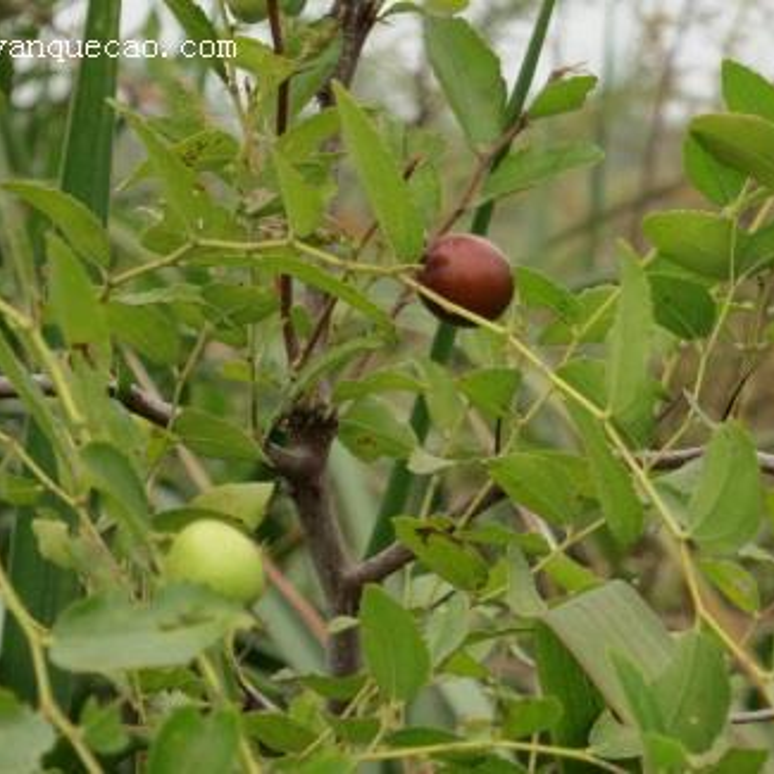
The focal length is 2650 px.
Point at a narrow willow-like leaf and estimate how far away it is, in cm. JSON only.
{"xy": [379, 179], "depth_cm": 59.1}
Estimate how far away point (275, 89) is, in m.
0.658
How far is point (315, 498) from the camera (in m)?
0.706
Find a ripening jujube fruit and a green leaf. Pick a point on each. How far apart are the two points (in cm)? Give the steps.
Ripening jujube fruit: pixel (217, 560), depth ≈ 51.3 cm
Green leaf: pixel (141, 629), depth ≈ 49.2 cm
Gap in the image plane ≈ 1.6 cm
Depth gap = 51.3 - 49.2 = 2.1 cm
Distance = √(gap in the image plane² + depth gap²) = √(1.6² + 2.1²) = 2.6 cm
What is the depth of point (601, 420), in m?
0.575
